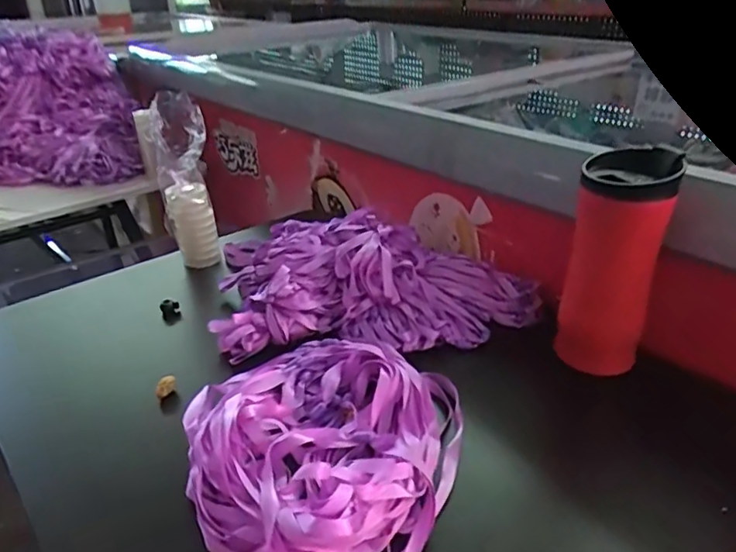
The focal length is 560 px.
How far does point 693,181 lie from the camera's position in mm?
452

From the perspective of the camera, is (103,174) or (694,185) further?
(103,174)

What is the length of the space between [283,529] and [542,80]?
108.8 centimetres

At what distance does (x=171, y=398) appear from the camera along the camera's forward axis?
0.509m

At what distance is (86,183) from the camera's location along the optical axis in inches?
48.26

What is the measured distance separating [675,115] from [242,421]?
2.565 m

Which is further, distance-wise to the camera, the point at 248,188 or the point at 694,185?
the point at 248,188

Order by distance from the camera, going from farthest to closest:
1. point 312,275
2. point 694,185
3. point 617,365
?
point 312,275, point 617,365, point 694,185

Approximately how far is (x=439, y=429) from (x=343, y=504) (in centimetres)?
13.5

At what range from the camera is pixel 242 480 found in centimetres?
37.4

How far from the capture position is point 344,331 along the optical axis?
1.916 feet

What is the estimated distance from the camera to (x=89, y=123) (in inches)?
52.69

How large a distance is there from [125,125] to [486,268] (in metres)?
1.102

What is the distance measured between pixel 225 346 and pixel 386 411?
188 mm

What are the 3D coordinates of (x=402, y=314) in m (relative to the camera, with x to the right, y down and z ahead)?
(0.035, 0.039, 0.579)

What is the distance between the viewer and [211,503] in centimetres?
38.2

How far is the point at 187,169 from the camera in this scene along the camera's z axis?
0.689 metres

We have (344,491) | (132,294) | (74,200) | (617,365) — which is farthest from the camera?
(74,200)

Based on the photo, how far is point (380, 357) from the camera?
47.4 cm

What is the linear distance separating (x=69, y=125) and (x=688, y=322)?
1.396 m

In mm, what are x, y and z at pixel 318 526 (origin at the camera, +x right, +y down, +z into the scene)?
(-28, 141, 318)

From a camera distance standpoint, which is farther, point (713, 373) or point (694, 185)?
point (713, 373)

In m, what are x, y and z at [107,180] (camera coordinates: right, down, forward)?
(-0.583, -0.214, 1.261)
